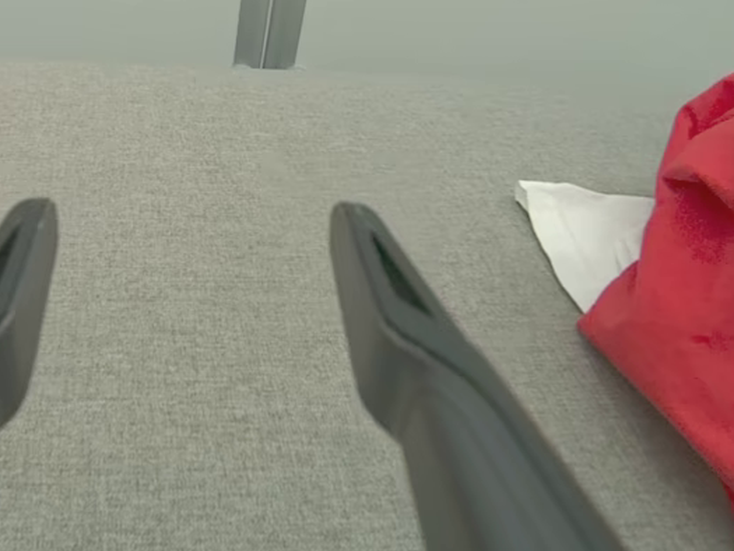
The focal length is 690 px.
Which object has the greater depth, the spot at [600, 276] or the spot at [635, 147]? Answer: spot at [635, 147]
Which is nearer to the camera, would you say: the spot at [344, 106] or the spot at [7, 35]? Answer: spot at [344, 106]
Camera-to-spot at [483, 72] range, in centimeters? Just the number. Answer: 85.8
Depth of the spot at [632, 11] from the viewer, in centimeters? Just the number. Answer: 86.2
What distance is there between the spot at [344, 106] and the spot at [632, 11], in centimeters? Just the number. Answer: 57.5
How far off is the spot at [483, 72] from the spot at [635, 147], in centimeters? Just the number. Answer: 44.3
